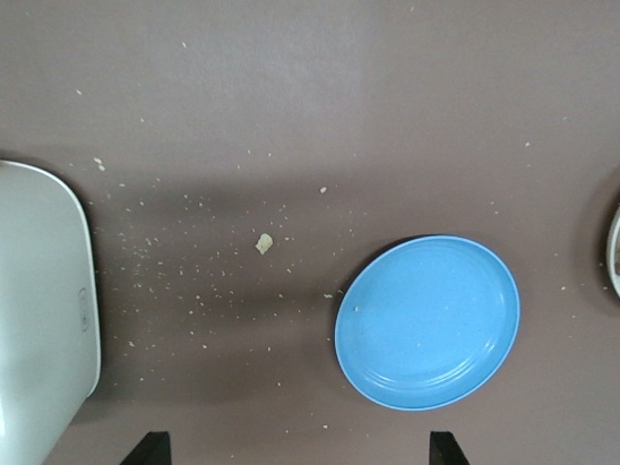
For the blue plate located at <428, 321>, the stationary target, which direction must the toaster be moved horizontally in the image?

right

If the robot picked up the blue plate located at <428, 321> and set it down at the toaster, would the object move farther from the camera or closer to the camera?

closer

